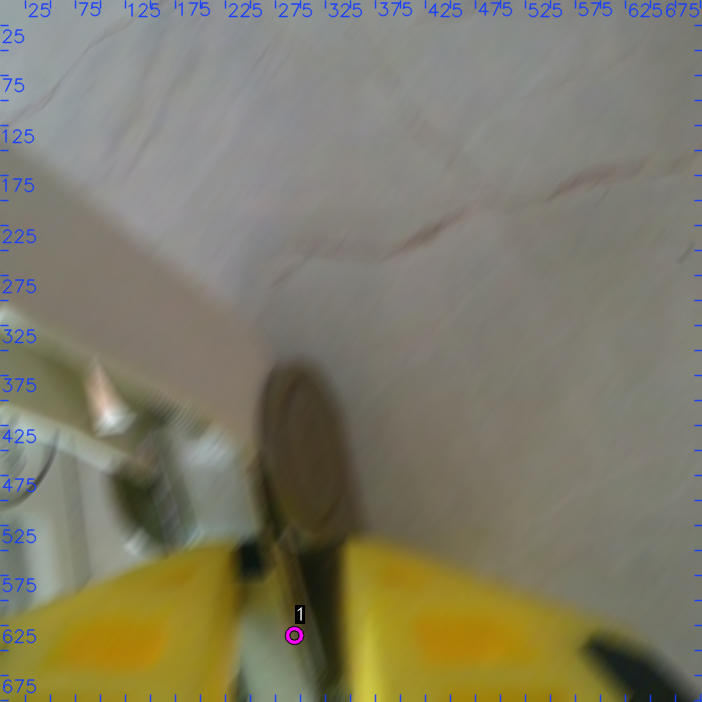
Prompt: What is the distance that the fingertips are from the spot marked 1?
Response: 0.8 centimetres

